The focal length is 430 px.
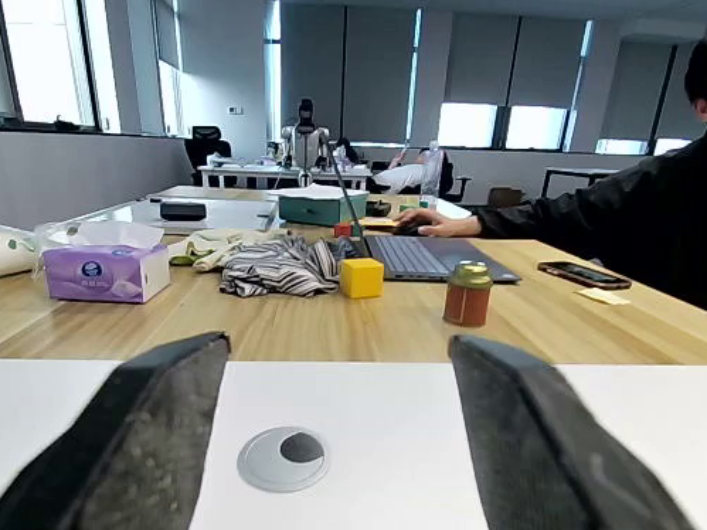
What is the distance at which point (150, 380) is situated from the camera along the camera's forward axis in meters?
0.065

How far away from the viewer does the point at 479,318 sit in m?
0.515

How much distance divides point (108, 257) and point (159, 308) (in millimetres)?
87

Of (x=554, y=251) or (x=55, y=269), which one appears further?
(x=554, y=251)

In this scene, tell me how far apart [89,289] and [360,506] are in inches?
17.74

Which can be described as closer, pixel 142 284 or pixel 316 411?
pixel 316 411

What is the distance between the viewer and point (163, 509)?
0.064 metres

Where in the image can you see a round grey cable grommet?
(284, 458)

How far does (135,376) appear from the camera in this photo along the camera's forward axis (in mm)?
66

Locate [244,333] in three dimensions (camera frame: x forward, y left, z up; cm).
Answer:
(45.9, 12.0, -7.6)

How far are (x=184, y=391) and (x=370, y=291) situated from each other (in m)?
0.521

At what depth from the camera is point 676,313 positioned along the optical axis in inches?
23.35

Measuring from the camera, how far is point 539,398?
0.065 m

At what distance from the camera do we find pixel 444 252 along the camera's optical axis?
80.7cm

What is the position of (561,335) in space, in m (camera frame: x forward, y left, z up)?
(0.497, -0.236, -0.081)

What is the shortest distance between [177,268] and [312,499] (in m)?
0.519

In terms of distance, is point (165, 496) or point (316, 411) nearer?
point (165, 496)

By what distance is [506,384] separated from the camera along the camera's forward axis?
0.071 metres
